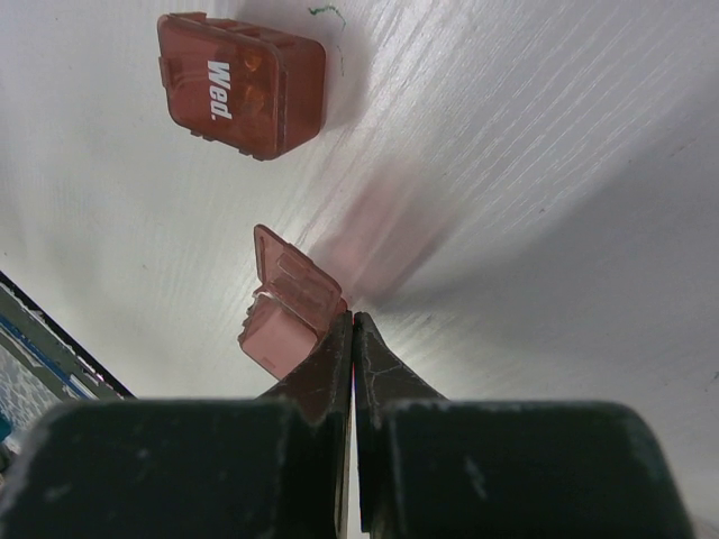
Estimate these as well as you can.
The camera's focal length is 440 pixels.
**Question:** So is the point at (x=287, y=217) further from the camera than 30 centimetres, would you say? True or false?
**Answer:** false

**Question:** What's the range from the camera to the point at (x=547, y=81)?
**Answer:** ~9.2 centimetres

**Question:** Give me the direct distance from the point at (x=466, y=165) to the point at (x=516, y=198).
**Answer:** ~1.5 centimetres

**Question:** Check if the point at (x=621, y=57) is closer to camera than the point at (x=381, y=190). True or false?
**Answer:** true

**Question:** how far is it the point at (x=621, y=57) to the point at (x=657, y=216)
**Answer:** ~3.4 centimetres

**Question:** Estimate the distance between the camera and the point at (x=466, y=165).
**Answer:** ~11.0 centimetres

